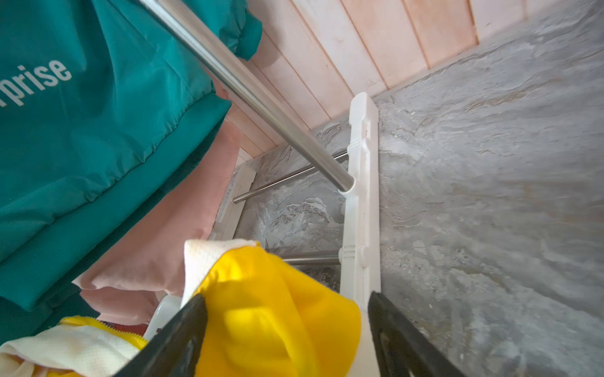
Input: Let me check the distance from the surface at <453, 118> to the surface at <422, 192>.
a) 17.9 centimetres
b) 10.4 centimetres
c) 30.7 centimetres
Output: b
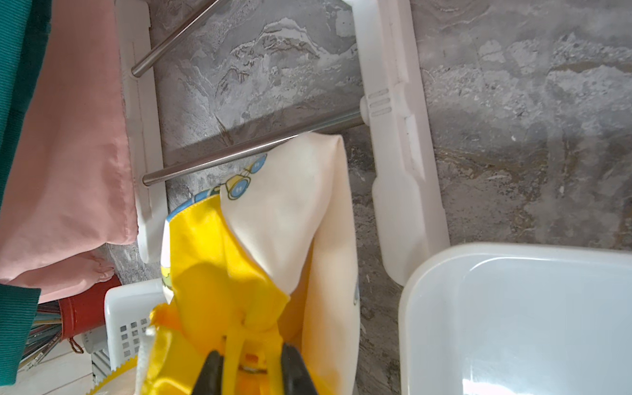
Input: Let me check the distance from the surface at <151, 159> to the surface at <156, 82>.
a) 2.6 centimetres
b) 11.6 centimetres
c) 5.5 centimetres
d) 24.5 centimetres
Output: b
